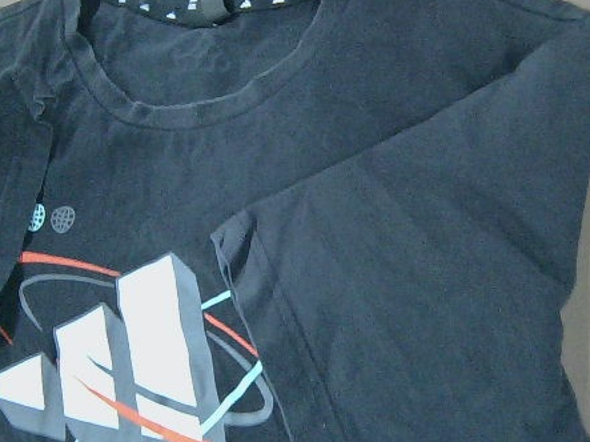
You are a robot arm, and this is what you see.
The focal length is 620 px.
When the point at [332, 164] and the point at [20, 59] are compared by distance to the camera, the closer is the point at [332, 164].
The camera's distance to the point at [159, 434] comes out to 325 millimetres.
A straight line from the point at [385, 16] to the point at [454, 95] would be 63 millimetres long.
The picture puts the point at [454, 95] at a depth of 316 millimetres.
